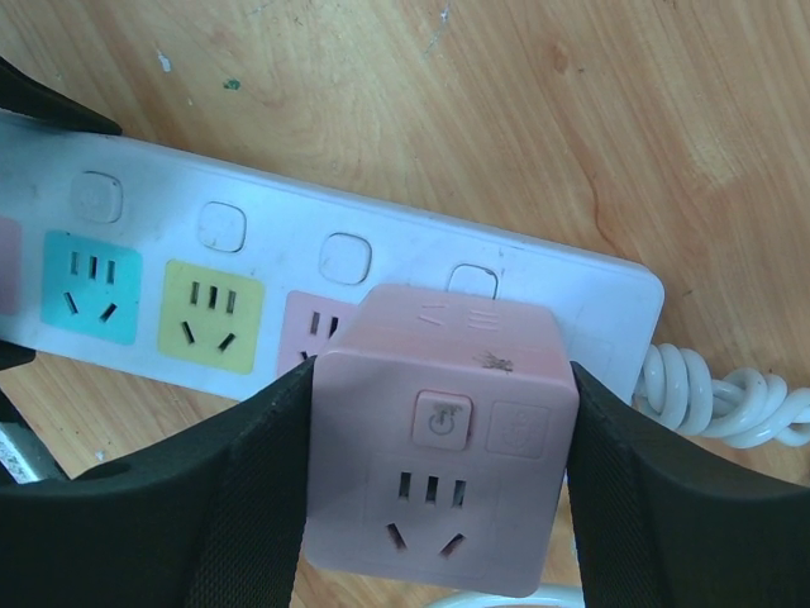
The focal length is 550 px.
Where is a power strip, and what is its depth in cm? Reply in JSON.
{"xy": [158, 262], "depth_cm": 17.9}
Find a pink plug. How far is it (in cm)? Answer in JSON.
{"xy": [444, 392], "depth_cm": 11.9}
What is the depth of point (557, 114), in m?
0.19
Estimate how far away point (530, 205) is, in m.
0.20
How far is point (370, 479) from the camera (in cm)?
12.3
